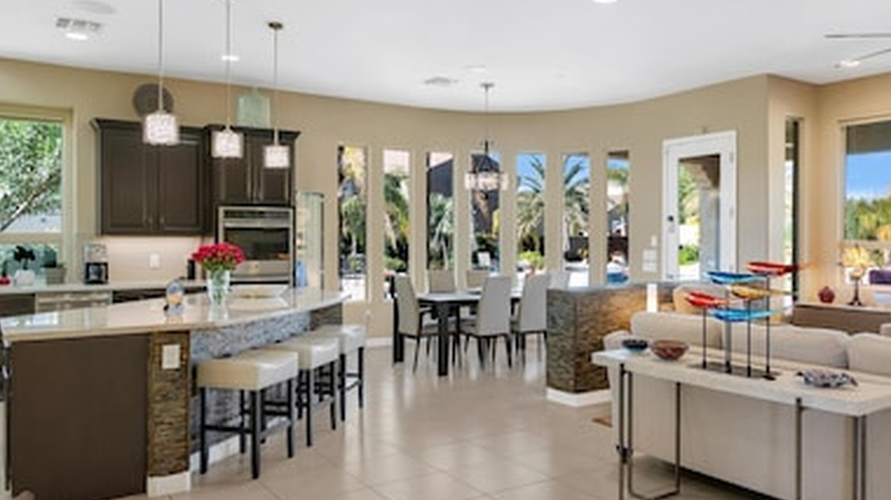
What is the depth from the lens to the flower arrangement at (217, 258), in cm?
482.4
